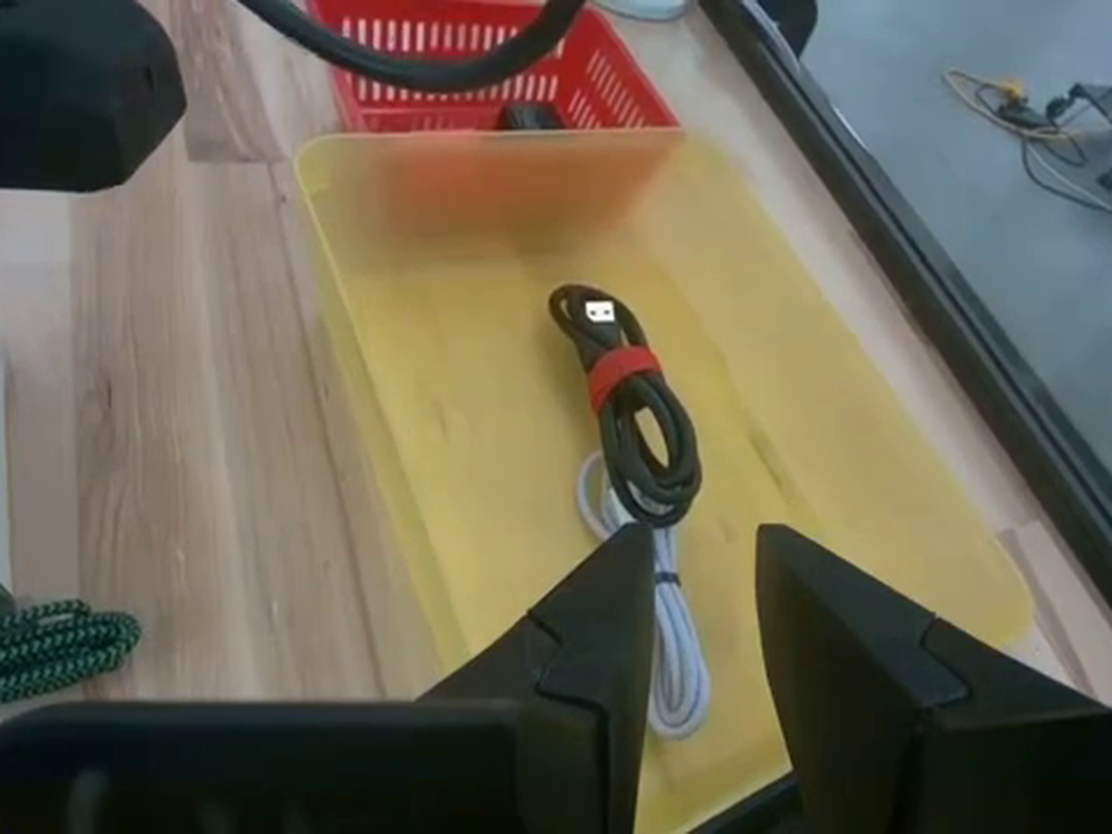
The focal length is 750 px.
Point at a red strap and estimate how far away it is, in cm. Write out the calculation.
Pixel: (624, 360)
Endpoints: (589, 391), (649, 351)
Apparent size = sqrt((649 - 589)**2 + (391 - 351)**2) = 72 px
True size ~ 2.8 cm
Distance = focal length * true size / apparent size = 750 * 2.8 / 72 = 29.2 cm
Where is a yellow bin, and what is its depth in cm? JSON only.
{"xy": [464, 218], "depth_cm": 33.2}
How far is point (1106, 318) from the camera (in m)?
2.21
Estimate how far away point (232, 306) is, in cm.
29.8
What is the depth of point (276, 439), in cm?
27.3
